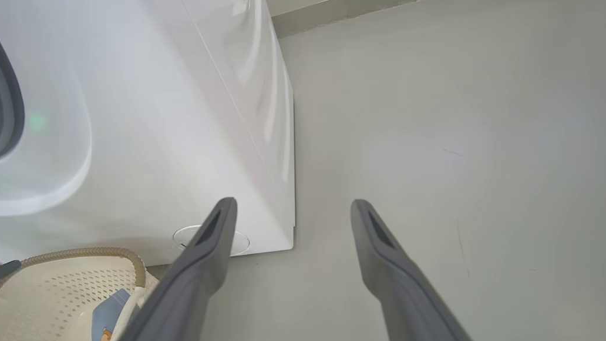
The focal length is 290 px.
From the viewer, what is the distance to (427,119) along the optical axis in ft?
1.793

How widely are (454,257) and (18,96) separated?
1.692ft

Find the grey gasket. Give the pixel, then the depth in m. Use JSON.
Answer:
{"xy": [3, 96], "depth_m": 0.224}

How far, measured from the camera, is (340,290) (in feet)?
1.319

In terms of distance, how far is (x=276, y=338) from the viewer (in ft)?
1.268

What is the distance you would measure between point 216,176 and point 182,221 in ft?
0.359

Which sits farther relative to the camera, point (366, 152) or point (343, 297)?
point (366, 152)

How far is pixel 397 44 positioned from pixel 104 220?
721 millimetres

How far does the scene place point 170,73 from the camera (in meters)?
0.198

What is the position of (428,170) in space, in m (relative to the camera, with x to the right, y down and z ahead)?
(0.206, 0.000, 0.479)

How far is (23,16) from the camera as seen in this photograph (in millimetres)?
176

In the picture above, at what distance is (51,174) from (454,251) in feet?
1.681

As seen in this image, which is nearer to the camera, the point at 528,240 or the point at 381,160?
the point at 528,240

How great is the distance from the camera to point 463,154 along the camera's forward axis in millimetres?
481

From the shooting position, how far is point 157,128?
238 mm

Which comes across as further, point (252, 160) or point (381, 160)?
point (381, 160)

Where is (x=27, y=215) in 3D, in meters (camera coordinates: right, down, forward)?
(-0.358, 0.060, 0.340)

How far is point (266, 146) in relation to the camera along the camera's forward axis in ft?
1.215
